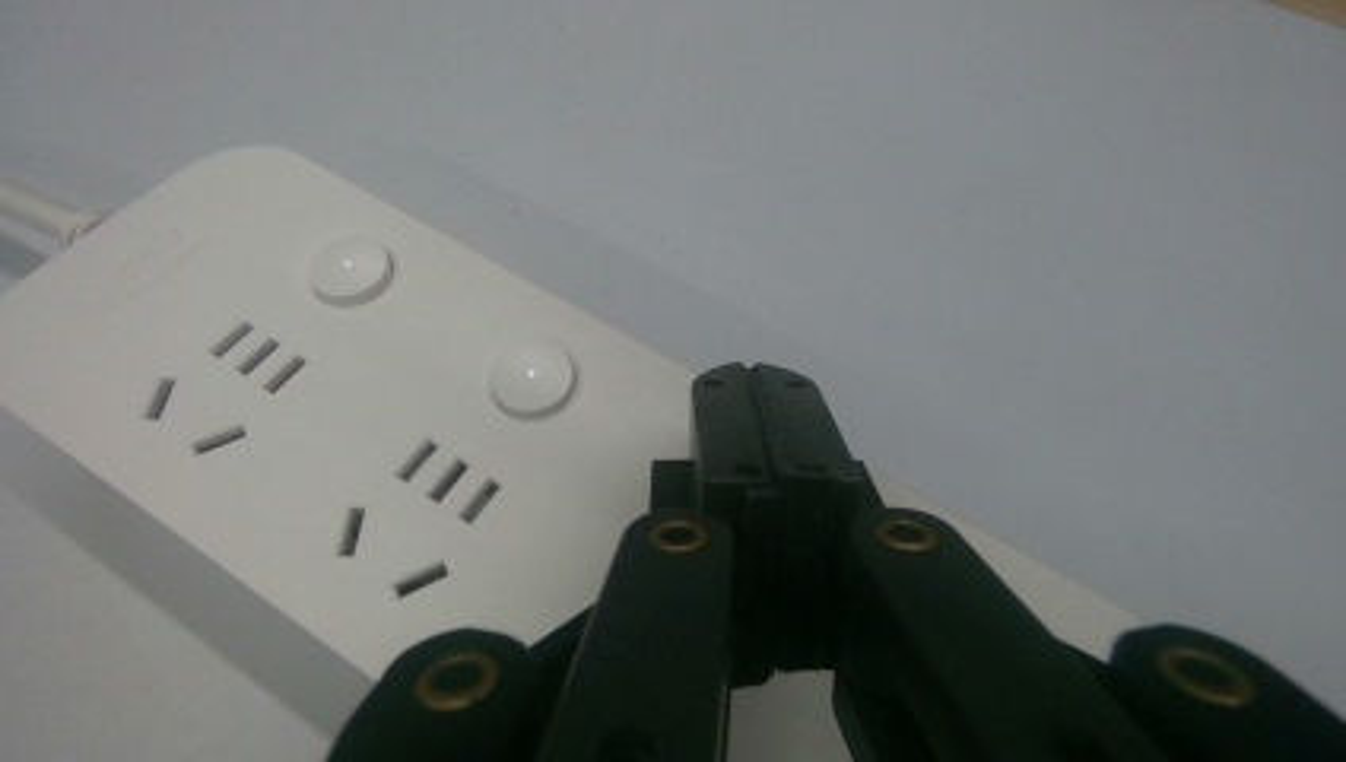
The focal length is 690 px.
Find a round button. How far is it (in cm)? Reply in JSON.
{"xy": [353, 265], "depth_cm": 12.5}
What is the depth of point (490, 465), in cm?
11.0
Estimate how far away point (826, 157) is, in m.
0.20
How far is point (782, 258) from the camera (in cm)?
17.6
